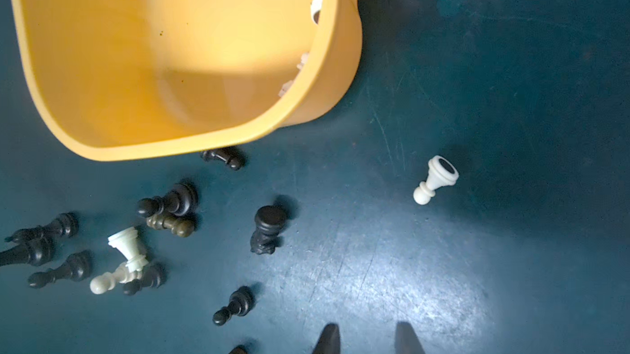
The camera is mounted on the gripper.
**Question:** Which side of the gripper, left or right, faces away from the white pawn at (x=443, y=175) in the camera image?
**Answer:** left

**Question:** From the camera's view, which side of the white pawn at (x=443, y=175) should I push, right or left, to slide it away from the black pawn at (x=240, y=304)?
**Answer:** left

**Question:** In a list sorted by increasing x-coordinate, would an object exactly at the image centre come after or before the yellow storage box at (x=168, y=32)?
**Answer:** after

